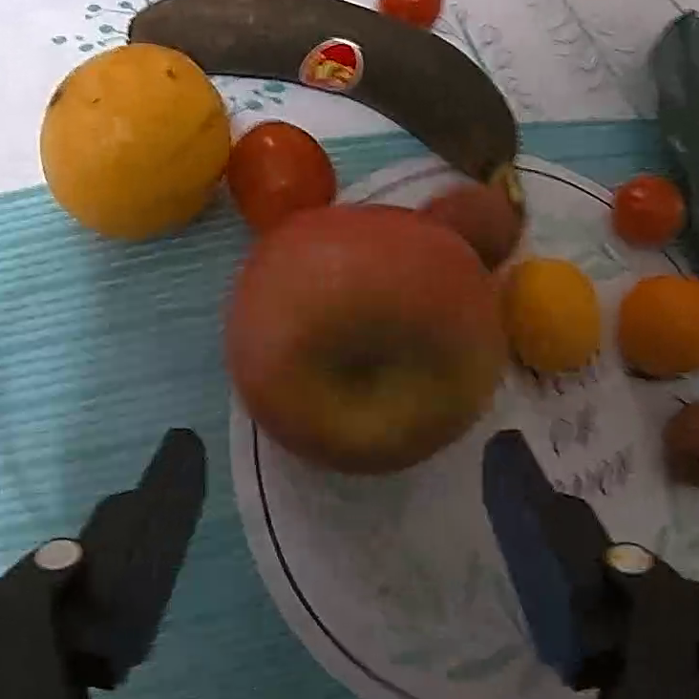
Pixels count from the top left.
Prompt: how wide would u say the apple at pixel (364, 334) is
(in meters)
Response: 0.063

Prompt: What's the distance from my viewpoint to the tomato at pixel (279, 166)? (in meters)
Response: 0.160

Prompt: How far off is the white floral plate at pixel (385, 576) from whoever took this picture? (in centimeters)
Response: 15.1

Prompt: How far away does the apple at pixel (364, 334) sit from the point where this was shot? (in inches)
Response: 4.6

